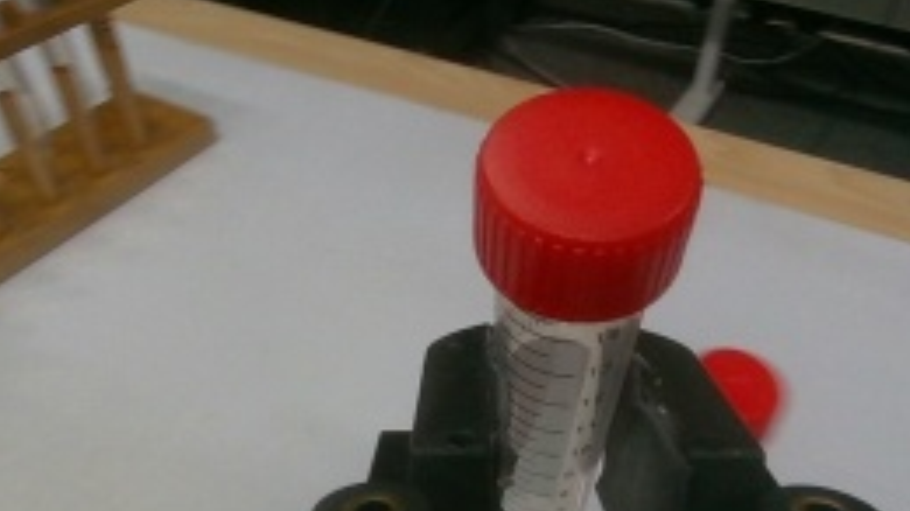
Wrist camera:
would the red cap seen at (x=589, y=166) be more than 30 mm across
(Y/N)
N
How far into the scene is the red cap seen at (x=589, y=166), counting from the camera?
I'd estimate 0.056 m.
